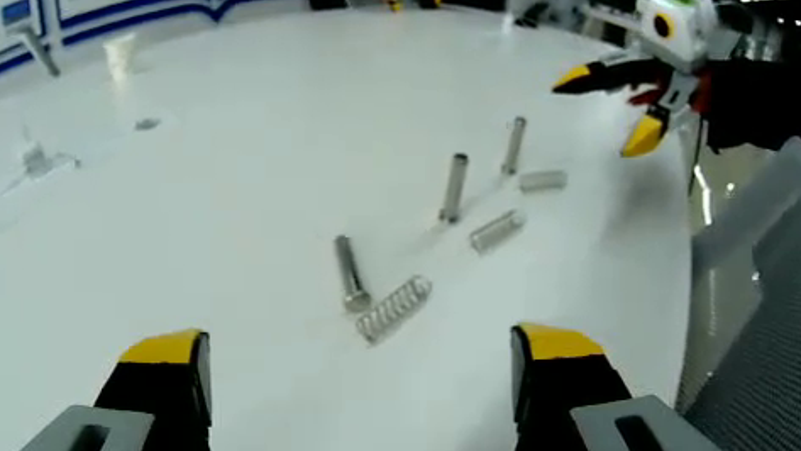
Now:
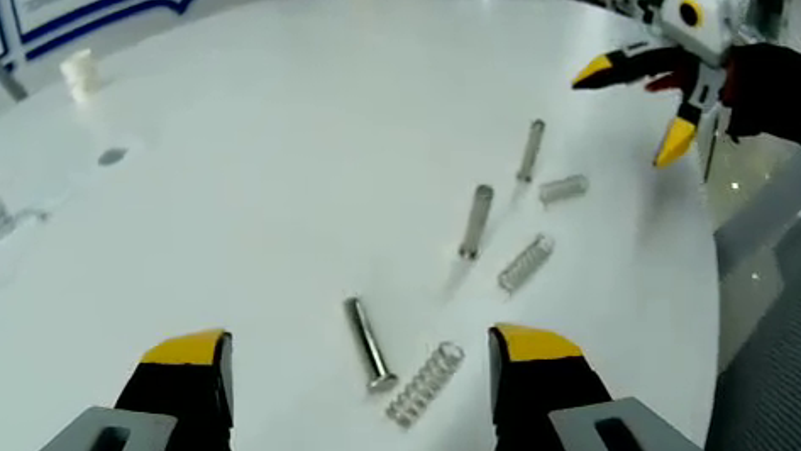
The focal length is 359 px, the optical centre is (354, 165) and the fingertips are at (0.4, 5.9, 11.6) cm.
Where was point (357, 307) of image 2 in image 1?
[343, 243]
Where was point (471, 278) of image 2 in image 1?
[447, 237]
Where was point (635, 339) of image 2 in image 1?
[600, 307]
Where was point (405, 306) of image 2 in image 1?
[386, 249]
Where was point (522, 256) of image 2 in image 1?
[493, 224]
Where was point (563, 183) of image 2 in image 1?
[542, 174]
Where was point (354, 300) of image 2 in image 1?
[342, 238]
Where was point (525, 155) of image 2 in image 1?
[509, 149]
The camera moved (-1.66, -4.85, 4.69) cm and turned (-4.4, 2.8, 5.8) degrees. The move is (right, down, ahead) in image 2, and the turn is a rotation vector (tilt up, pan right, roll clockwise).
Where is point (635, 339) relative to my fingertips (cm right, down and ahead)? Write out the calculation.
Match in image 1: (600, 307)
Lens distortion: too large to triangulate
Estimated depth ≈ 16.1 cm
Right of the camera ≈ 18.6 cm
Down from the camera ≈ 11.5 cm
From the fingertips = (right, down, depth) - fingertips = (18.6, 11.5, 16.1) - (0.4, 5.9, 11.6) = (18.2, 5.6, 4.5) cm
Between the fingers? no
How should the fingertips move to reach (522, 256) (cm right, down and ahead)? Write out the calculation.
Match in image 1: (493, 224)
Lens distortion: too large to triangulate
Estimated depth ≈ 21.9 cm
Right of the camera ≈ 11.4 cm
Down from the camera ≈ 6.2 cm
From the fingertips = (right, down, depth) - fingertips = (11.4, 6.2, 21.9) - (0.4, 5.9, 11.6) = (11.0, 0.3, 10.3) cm
Between the fingers? no
